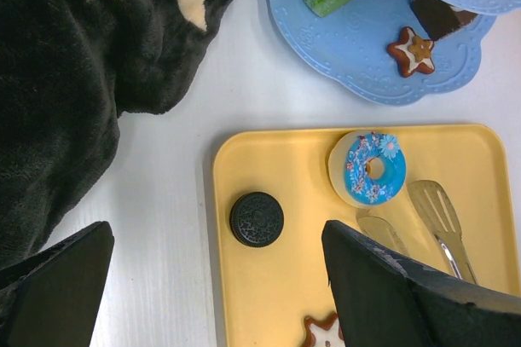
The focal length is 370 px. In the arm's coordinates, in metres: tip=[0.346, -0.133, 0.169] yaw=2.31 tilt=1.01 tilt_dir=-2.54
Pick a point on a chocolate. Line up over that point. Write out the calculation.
Chocolate: at (442, 19)
Where the gripper would land: (177, 227)
Error right in the picture ≈ 0.253 m
Error up in the picture ≈ 0.197 m
Picture right, in the arm's axes = (cos(yaw), sin(yaw)) = (cos(2.31), sin(2.31)) = (-0.674, 0.739)
Picture up, in the arm's axes = (-sin(yaw), cos(yaw)) = (-0.739, -0.674)
Move = error right · picture right + error up · picture up = 0.253 · (-0.674, 0.739) + 0.197 · (-0.739, -0.674) = (-0.316, 0.054) m
Goal = tip + move = (0.346, -0.133) + (-0.316, 0.054) = (0.030, -0.079) m
Length of the move = √((-0.316)² + 0.054²) = 0.321 m
Lined up already (within 0.02 m)? 0.321 ≥ 0.02, so no
